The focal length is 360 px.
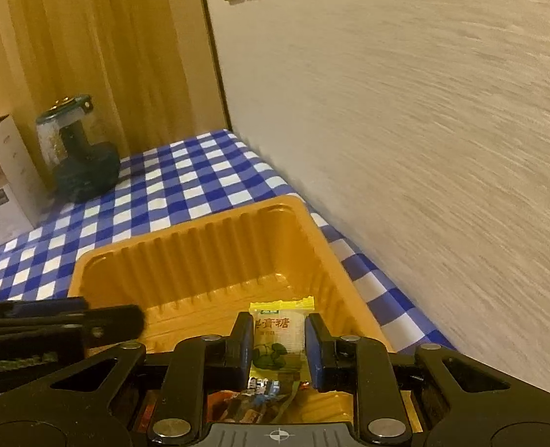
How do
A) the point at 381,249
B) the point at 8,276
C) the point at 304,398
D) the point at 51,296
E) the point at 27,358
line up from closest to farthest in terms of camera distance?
the point at 27,358 → the point at 304,398 → the point at 381,249 → the point at 51,296 → the point at 8,276

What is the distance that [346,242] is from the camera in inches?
14.72

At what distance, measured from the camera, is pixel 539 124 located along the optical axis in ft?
0.430

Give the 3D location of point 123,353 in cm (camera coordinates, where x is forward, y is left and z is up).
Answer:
(8.3, 3.9, -3.3)

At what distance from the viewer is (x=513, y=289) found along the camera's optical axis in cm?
17.8

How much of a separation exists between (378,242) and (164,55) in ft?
1.728

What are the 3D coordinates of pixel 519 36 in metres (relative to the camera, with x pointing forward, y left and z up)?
(0.122, -0.109, 0.085)

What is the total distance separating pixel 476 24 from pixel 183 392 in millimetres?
193

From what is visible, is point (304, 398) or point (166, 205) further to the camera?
point (166, 205)

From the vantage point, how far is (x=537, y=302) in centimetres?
16.0

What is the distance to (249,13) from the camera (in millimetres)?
423

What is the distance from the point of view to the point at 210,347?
0.092 metres

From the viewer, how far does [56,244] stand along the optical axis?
47.2 centimetres

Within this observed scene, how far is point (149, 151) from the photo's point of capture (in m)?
0.685

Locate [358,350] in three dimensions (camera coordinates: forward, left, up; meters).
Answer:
(0.087, -0.021, -0.032)

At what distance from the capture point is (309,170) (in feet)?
1.383

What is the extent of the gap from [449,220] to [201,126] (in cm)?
58.3

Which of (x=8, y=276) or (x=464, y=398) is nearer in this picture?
(x=464, y=398)

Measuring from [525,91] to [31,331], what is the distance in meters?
0.226

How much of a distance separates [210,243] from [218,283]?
0.041 meters

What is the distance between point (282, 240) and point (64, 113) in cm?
41.1

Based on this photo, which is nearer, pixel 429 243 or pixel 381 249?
pixel 429 243

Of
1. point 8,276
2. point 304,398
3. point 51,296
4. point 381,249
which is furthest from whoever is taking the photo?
point 8,276
